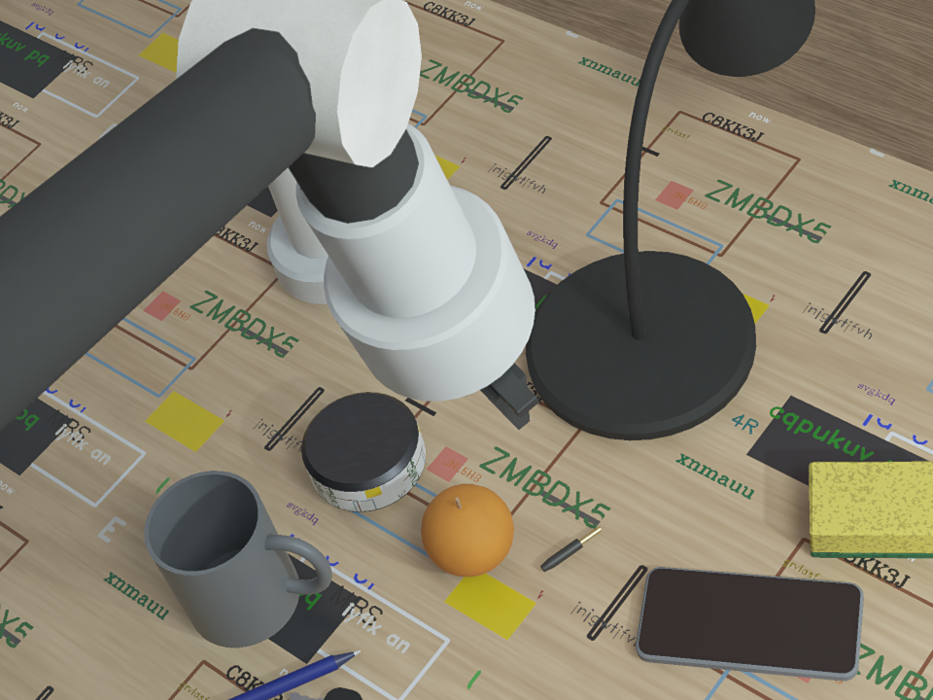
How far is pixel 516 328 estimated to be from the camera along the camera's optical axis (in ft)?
2.57

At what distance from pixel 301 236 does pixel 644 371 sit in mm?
283

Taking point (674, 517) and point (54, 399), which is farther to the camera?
point (54, 399)

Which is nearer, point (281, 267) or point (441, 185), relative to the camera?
point (441, 185)

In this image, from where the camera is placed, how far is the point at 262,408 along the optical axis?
1344 mm

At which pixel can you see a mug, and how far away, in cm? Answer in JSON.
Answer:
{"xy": [213, 536], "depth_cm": 124.6}

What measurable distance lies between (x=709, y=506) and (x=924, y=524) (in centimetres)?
14.7

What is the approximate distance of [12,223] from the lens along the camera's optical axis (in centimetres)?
52.7

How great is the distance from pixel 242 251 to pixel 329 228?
29.57 inches

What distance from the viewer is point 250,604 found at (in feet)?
3.89

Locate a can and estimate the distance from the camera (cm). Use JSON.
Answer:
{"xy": [363, 451], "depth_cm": 126.0}

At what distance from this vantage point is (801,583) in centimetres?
116.7

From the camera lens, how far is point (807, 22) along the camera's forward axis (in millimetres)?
1281

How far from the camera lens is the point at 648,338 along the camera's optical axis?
129.7 centimetres

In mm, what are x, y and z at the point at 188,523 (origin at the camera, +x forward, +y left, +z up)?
(1222, 189, -118)

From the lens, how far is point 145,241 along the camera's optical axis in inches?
21.52

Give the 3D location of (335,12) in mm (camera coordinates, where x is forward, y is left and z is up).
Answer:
(623, 45, 117)

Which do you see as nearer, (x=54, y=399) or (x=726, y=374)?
(x=726, y=374)

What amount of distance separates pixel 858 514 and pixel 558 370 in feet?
0.81
